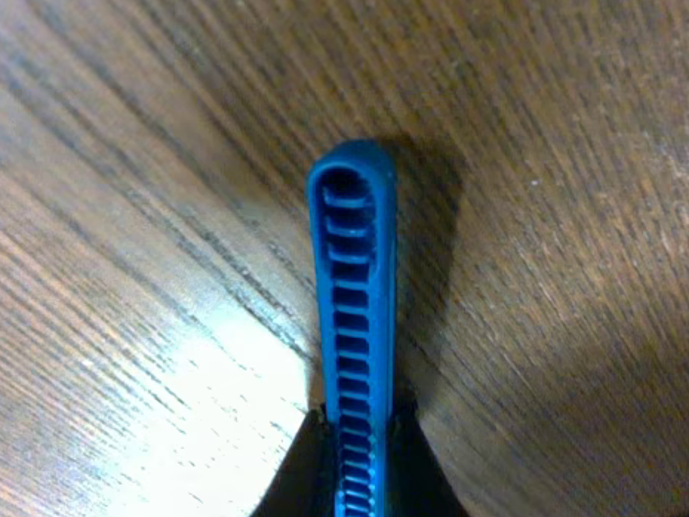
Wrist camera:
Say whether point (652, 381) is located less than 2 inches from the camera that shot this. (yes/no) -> no
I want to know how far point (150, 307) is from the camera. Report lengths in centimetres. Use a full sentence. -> Point (150, 307) has a depth from the camera of 8.3 centimetres.
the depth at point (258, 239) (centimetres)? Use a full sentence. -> The camera sees point (258, 239) at a depth of 7.8 centimetres.
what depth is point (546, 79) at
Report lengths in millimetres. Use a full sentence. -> The camera sees point (546, 79) at a depth of 67 millimetres.
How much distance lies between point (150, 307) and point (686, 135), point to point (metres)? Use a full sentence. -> The estimated distance from point (686, 135) to point (150, 307) is 0.090 metres.
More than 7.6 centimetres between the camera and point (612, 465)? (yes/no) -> yes
